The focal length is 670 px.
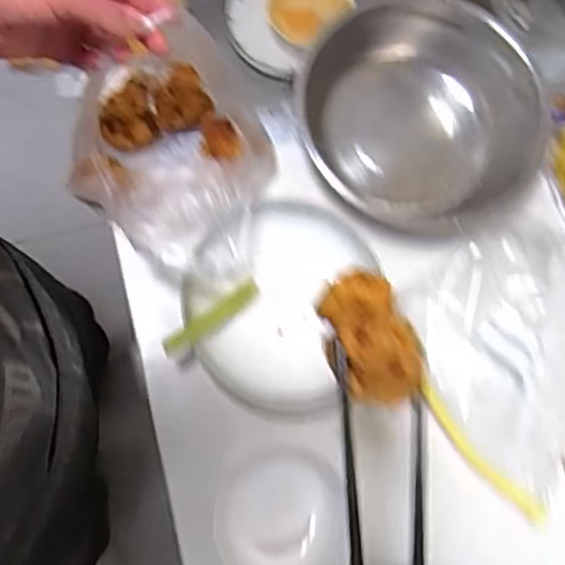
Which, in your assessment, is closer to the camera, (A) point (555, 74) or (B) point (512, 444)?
(B) point (512, 444)

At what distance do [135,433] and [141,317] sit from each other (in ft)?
2.325

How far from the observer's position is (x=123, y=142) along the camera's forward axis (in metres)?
0.602

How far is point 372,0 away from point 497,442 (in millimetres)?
415

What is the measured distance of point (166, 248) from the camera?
513 millimetres

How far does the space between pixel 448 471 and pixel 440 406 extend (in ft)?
0.233

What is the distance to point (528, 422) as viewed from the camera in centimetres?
61.7

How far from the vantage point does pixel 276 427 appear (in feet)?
1.973

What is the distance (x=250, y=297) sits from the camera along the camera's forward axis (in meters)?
0.599

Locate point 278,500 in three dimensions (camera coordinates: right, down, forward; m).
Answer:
(-0.006, 0.173, 0.583)

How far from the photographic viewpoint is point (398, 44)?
65.4cm

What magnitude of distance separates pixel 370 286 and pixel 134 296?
0.360 m

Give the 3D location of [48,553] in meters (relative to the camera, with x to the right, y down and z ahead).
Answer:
(-0.224, 0.253, 0.668)

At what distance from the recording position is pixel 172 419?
616mm

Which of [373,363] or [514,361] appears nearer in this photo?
[373,363]

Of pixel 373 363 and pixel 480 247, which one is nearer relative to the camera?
pixel 373 363

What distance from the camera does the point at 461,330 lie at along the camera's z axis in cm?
63.1

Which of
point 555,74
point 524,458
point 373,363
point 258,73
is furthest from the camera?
point 258,73

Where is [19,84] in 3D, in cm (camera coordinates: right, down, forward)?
(-57.6, -43.1, 138.2)

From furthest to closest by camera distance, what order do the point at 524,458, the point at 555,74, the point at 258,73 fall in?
1. the point at 258,73
2. the point at 555,74
3. the point at 524,458

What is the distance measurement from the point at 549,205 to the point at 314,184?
0.716 ft

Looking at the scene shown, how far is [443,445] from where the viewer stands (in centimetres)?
62.6

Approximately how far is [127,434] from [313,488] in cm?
77.8
